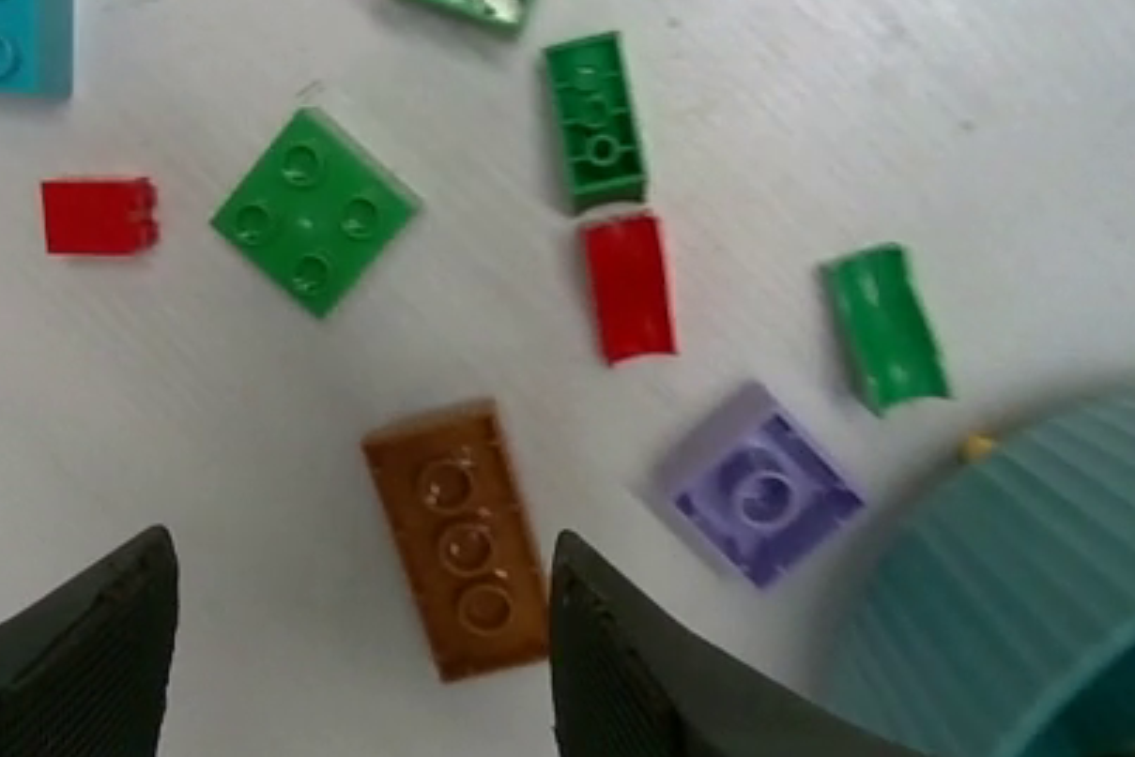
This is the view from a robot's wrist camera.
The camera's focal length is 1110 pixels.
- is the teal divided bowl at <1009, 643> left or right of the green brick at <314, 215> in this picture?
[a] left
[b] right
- b
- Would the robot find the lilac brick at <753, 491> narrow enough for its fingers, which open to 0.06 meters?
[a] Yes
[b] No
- a
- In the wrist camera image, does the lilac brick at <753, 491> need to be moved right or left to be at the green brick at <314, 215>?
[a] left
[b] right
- a
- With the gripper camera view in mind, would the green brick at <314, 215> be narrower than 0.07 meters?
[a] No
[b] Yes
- b
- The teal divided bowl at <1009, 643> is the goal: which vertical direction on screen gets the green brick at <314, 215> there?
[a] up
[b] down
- b
